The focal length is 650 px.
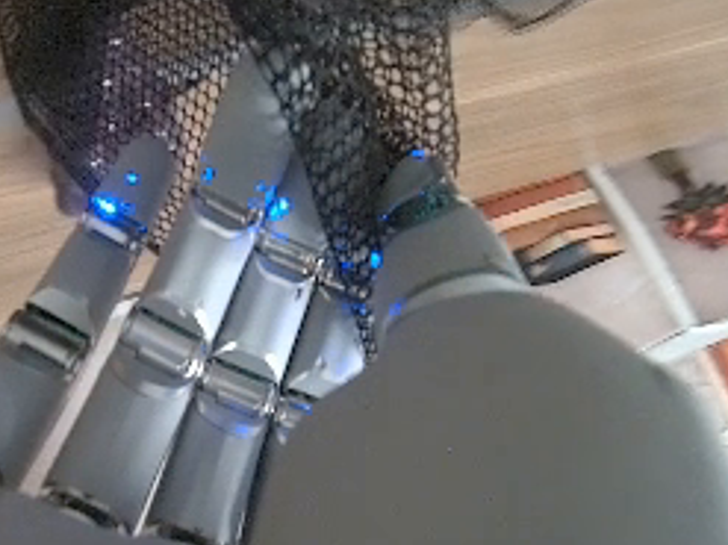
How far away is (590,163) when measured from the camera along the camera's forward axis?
749 mm

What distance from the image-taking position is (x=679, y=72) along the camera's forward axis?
64.2 cm

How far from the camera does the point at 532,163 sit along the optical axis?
0.683m

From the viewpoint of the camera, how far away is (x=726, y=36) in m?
0.618

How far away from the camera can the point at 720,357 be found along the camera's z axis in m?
0.702

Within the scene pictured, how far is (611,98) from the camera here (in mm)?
626

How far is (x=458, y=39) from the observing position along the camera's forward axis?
44.5 cm

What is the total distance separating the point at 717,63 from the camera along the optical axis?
2.165 feet
